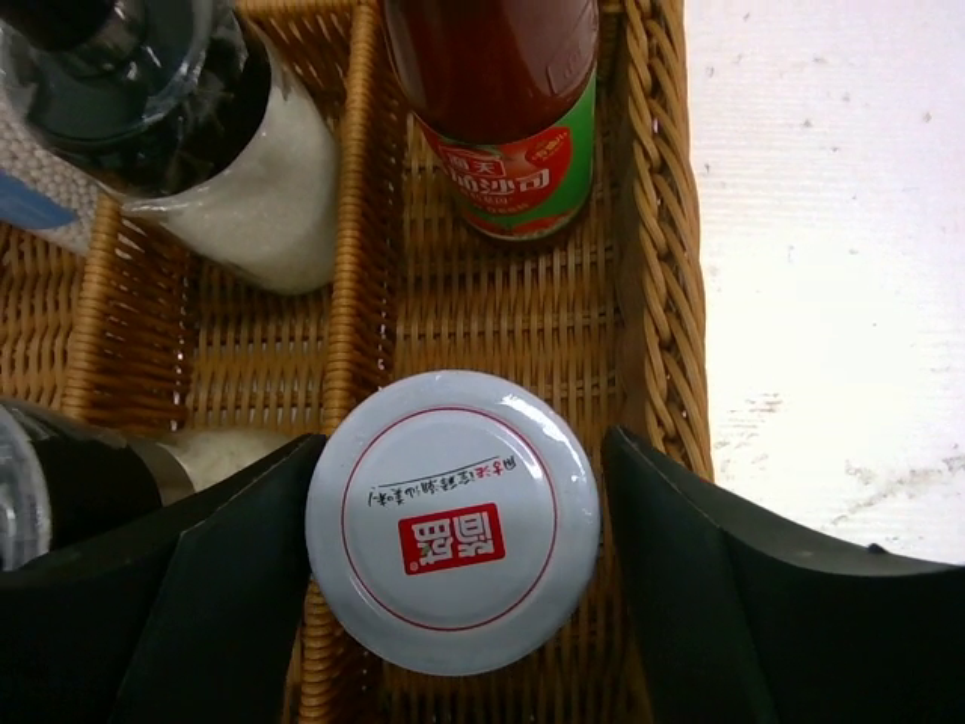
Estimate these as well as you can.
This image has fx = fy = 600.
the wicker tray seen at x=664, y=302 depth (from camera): 17.1 cm
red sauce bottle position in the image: x=505, y=121
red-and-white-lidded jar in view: true
